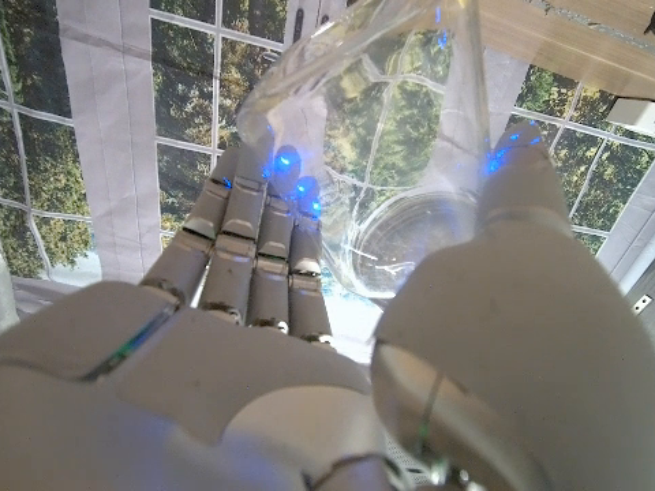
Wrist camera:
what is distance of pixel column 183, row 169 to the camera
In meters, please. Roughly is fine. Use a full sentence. Relative to the camera, pixel column 183, row 169 sits at a depth of 0.65 meters.
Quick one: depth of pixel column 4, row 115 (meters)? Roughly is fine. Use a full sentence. From the lens, pixel column 4, row 115 is about 0.59 meters away.
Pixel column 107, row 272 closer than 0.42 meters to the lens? No
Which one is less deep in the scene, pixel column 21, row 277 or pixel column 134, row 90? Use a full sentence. When pixel column 21, row 277 and pixel column 134, row 90 are compared by distance to the camera, the closer is pixel column 134, row 90.
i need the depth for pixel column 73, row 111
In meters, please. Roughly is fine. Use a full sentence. From where the picture was taken, pixel column 73, row 111 is about 0.59 meters away.
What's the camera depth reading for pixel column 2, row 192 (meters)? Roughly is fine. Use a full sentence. Pixel column 2, row 192 lies at roughly 0.65 meters from the camera.
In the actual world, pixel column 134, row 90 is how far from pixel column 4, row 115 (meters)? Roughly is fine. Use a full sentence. The actual distance between pixel column 134, row 90 and pixel column 4, row 115 is close to 0.27 meters.
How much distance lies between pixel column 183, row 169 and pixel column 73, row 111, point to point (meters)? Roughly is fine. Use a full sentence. Measured in 3D, the distance from pixel column 183, row 169 to pixel column 73, row 111 is 0.22 meters.
